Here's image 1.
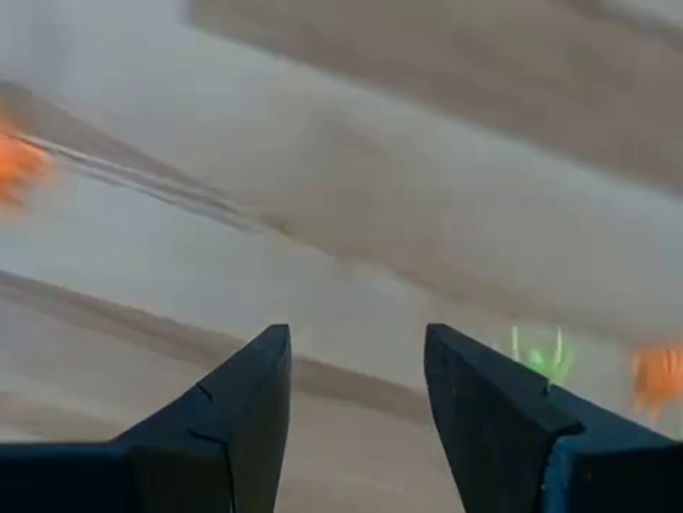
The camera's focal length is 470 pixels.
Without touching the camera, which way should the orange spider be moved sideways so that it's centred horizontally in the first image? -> right
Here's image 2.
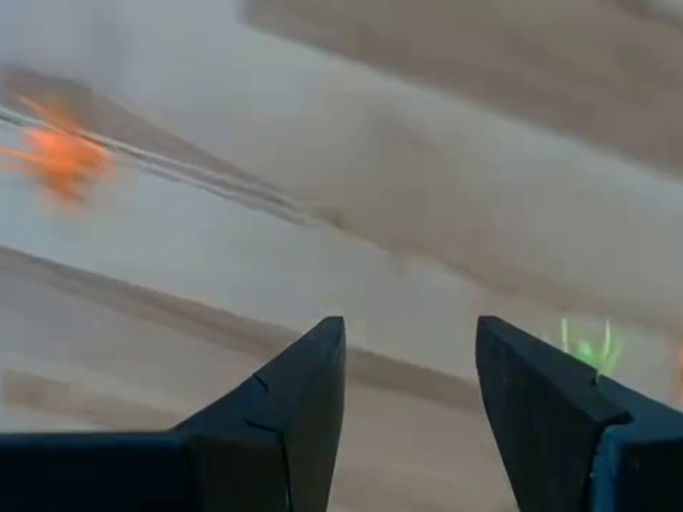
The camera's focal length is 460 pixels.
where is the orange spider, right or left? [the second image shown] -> left
